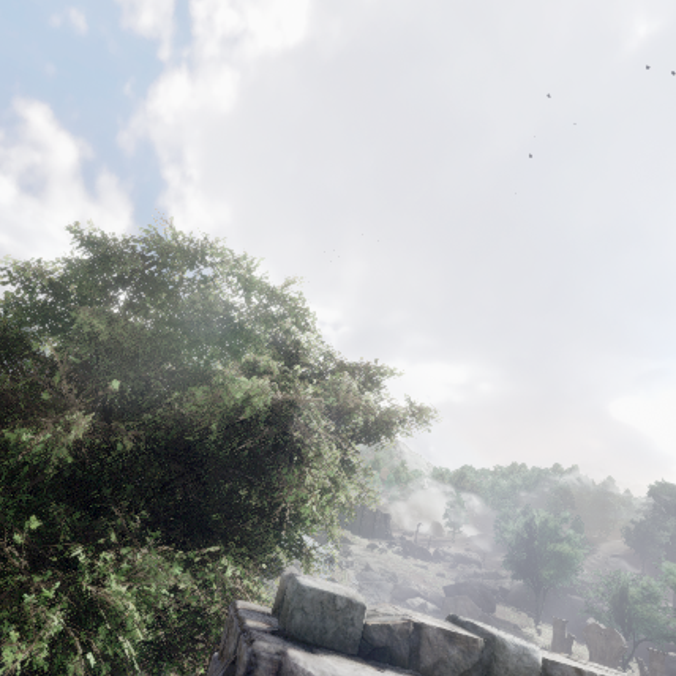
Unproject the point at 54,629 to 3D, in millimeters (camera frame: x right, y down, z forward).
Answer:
(-2062, 2107, 3528)

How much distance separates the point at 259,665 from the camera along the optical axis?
10.1 ft

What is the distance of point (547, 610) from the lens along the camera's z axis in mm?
69428

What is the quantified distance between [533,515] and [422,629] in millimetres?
66597

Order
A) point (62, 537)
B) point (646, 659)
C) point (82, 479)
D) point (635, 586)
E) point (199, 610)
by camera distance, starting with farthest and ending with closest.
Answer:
point (646, 659) > point (635, 586) > point (82, 479) > point (199, 610) > point (62, 537)

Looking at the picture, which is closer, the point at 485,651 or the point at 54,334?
the point at 485,651

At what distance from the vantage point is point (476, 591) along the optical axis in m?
56.5

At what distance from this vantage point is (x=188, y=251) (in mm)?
8873

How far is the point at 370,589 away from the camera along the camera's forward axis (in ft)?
193

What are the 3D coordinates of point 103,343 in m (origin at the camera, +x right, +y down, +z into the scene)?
(-3.64, 0.10, 7.53)

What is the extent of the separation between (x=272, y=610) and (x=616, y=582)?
186 ft

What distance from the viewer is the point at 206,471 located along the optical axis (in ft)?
26.4

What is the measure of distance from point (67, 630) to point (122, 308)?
185 inches

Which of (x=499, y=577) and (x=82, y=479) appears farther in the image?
(x=499, y=577)

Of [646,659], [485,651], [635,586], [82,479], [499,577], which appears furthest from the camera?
[499,577]

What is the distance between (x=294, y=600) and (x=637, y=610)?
194ft

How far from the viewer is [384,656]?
3.57 metres

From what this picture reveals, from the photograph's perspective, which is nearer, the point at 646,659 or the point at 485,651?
the point at 485,651

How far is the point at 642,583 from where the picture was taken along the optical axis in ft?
165

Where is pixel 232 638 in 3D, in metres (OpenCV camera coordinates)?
(-0.78, 2.19, 3.63)

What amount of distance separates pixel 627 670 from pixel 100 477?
6017 centimetres

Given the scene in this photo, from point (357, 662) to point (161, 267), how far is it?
777 centimetres

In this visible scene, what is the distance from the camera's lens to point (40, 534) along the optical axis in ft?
16.6
